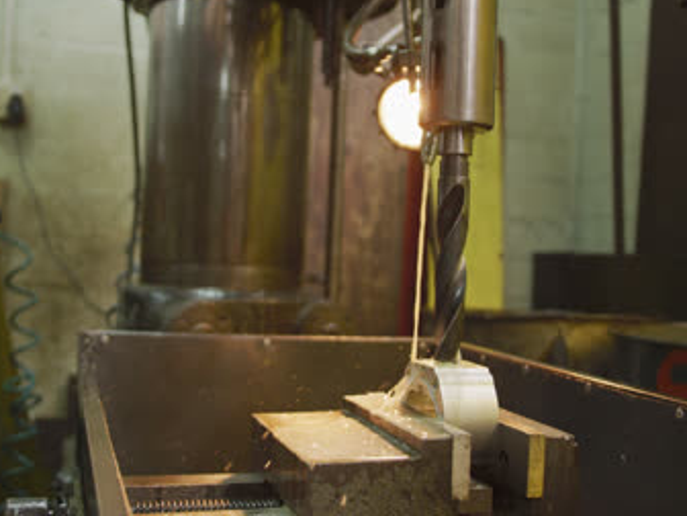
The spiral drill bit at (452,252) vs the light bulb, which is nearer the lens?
The spiral drill bit.
